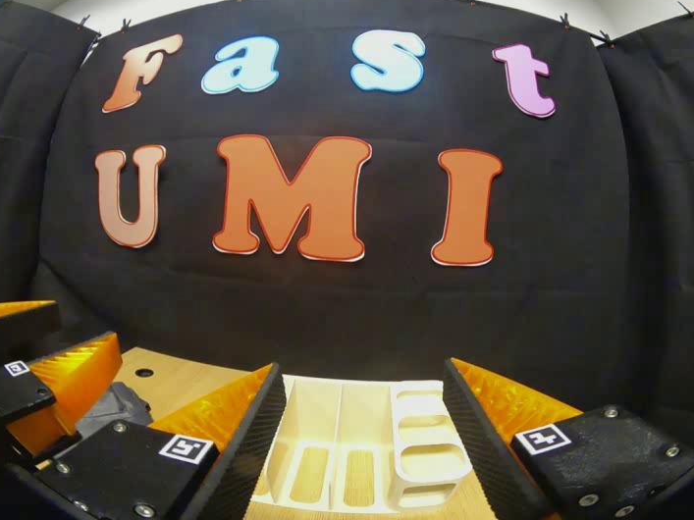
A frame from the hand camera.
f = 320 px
Operator: Is pixel x=360, y=456 further back in the scene than pixel x=555, y=148?
Robot: no
Operator: Work out how far pixel x=493, y=278 is from the camera's viewpoint. Measure in cm. Digits only.
Robot: 71.4
Operator: Find the depth of pixel x=515, y=451. Measure in cm. Digits only.
Robot: 7.7
Operator: Guess how far pixel x=318, y=80 is from the lens. Measure in cm. Digits only.
Robot: 65.3
Operator: Give me the range from the camera to pixel x=484, y=192. Measure in cm. Digits only.
Robot: 67.5
